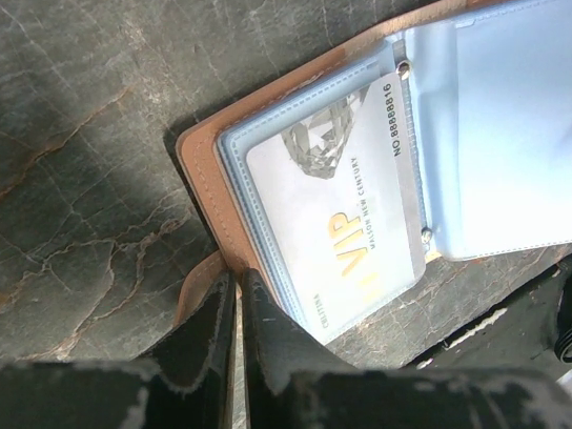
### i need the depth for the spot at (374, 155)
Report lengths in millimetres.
149 mm

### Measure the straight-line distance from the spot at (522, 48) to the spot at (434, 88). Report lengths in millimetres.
26 mm

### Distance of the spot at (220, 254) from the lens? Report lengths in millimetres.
143 mm

